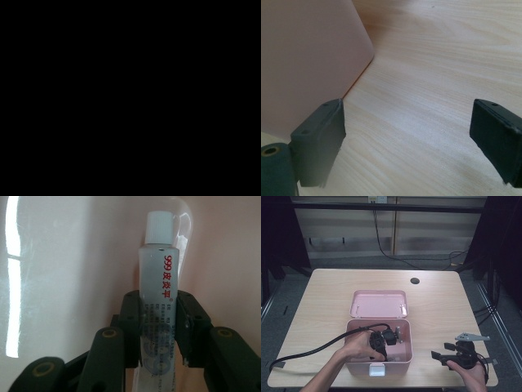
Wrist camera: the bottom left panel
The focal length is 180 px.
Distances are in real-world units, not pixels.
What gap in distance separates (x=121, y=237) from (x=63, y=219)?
0.04 meters

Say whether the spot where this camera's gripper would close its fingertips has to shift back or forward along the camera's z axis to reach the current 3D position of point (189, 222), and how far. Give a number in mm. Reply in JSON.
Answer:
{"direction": "forward", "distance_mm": 23}

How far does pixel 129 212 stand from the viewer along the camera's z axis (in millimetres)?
122

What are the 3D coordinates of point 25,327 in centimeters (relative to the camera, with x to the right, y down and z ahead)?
(-6.6, 2.1, 11.6)

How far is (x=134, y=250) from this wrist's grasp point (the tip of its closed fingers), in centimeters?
4.4

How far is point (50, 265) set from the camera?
113mm

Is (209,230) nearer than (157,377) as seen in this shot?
No

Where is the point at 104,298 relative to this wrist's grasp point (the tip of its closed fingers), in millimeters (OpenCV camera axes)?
(-35, -4, 15)

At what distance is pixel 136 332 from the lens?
7.5 centimetres

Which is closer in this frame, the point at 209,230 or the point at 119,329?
the point at 119,329

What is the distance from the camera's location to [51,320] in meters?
0.12

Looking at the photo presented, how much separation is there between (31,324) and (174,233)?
0.12 meters

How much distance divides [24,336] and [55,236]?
6.7cm

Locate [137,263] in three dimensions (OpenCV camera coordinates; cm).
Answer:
(0.5, -2.3, 13.0)

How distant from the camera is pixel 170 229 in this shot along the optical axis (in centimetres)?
8.8

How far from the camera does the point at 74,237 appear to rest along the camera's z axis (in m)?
0.12

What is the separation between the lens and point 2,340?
11.3cm

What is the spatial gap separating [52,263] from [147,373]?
8.7 cm

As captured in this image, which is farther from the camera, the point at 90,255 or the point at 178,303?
the point at 90,255

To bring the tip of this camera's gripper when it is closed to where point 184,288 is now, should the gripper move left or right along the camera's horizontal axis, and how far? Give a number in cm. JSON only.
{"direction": "right", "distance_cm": 2.7}

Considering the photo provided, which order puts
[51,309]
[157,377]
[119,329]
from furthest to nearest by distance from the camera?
[51,309] → [157,377] → [119,329]

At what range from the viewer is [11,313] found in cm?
11.2

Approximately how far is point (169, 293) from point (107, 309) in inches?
2.16

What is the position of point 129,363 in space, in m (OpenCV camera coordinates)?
(0.000, 0.030, 0.078)

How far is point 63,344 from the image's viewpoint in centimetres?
12.5

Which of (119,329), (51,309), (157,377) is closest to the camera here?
(119,329)

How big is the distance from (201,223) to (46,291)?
4.65 inches
